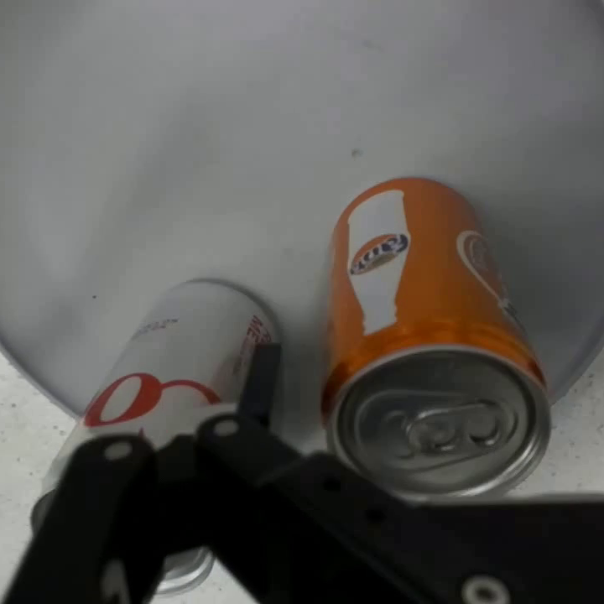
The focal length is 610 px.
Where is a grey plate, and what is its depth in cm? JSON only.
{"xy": [153, 137], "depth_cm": 22.3}
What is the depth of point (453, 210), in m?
0.198
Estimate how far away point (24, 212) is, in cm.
24.1
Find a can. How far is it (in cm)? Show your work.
Pixel: (437, 408)
Edges: (327, 354), (520, 324)
Apparent size = sqrt((520 - 327)**2 + (354 - 324)**2) = 195 px
Actual size ~ 5.0 cm
Depth = focal length * actual size / apparent size = 610 * 5.0 / 195 = 15.6 cm
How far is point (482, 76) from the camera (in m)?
0.202
